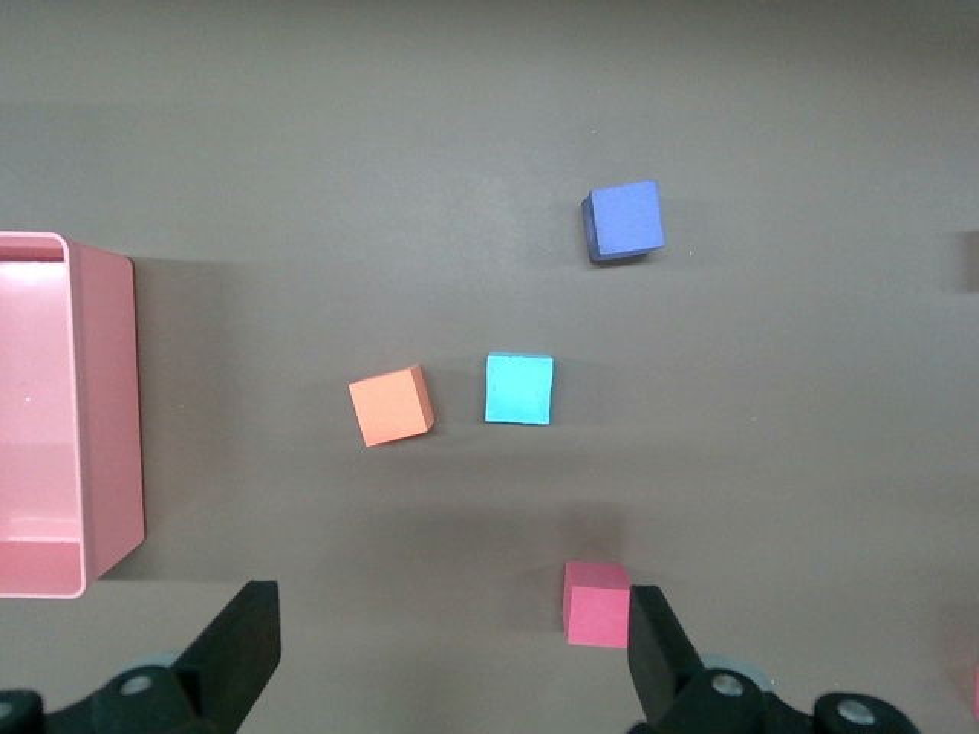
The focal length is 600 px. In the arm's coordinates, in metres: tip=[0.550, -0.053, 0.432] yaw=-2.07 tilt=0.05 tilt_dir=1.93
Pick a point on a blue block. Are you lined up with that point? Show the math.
Blue block: pixel (517, 378)
Going straight down, the gripper lands at: (495, 391)
Error right in the picture ≈ 0.020 m
Error up in the picture ≈ 0.012 m
Picture right, in the arm's axes = (cos(yaw), sin(yaw)) = (cos(-2.07), sin(-2.07)) = (-0.479, -0.878)
Picture up, in the arm's axes = (-sin(yaw), cos(yaw)) = (0.878, -0.479)
Move = error right · picture right + error up · picture up = 0.020 · (-0.479, -0.878) + 0.012 · (0.878, -0.479) = (0.001, -0.023) m
New position = tip + move = (0.550, -0.053) + (0.001, -0.023) = (0.551, -0.076) m
Length of the move = √(0.001² + (-0.023)²) = 0.023 m
Lined up (within 0.02 m)? 0.023 ≥ 0.02, so no
